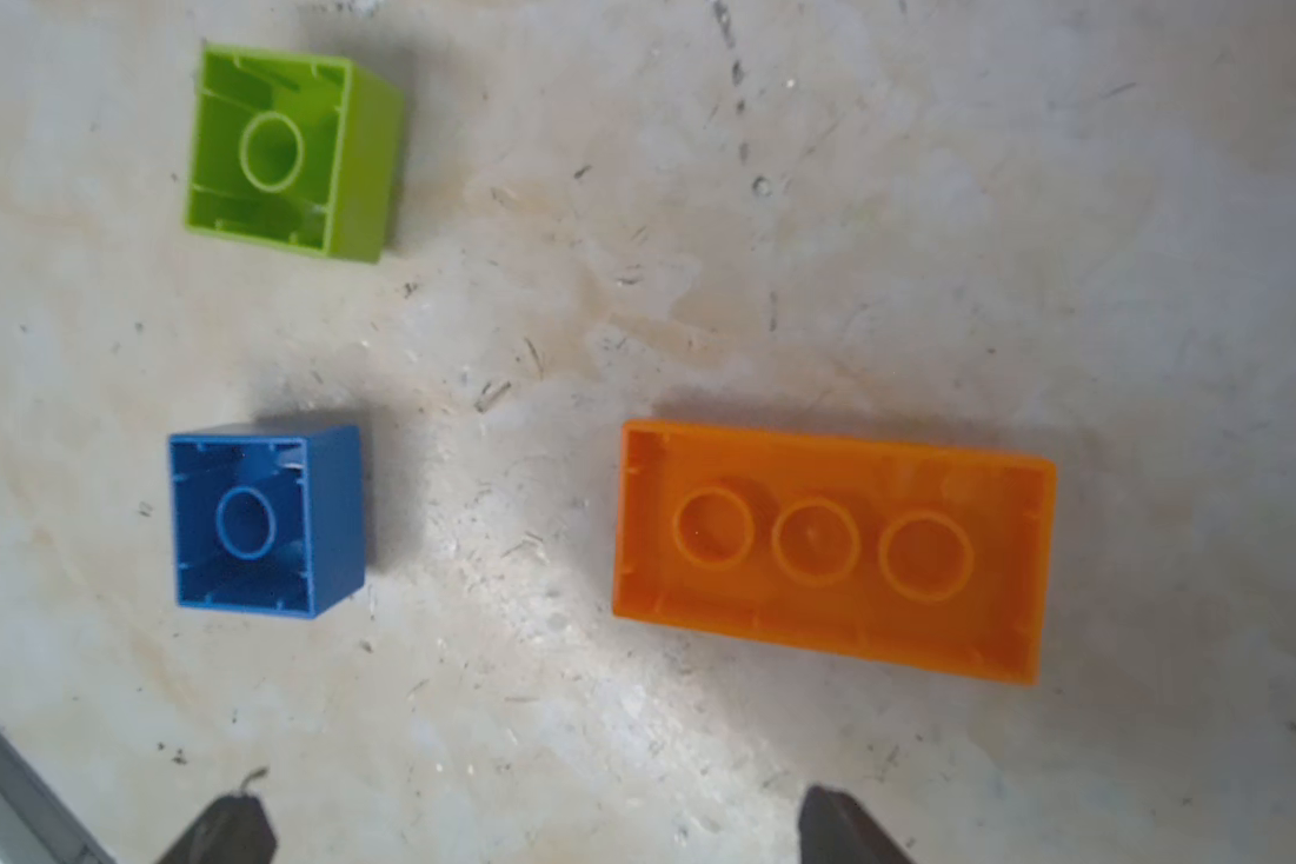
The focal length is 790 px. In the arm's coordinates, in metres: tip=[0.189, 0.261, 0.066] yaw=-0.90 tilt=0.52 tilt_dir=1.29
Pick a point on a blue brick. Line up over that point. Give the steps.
Blue brick: at (265, 486)
Going straight down, the gripper lands at: (634, 640)
Offset right in the picture ≈ -0.066 m
Offset up in the picture ≈ 0.026 m
Picture right, in the arm's axes = (cos(yaw), sin(yaw)) = (cos(-0.90), sin(-0.90)) = (0.622, -0.783)
Picture up, in the arm's axes = (-sin(yaw), cos(yaw)) = (0.783, 0.622)
Move = offset right × picture right + offset up × picture up = -0.066 × (0.622, -0.783) + 0.026 × (0.783, 0.622) = (-0.021, 0.068) m
Goal = tip + move = (0.189, 0.261) + (-0.021, 0.068) = (0.168, 0.329) m
Length of the move = √((-0.021)² + 0.068²) = 0.071 m
Already lined up (within 0.02 m)? 0.071 ≥ 0.02, so no
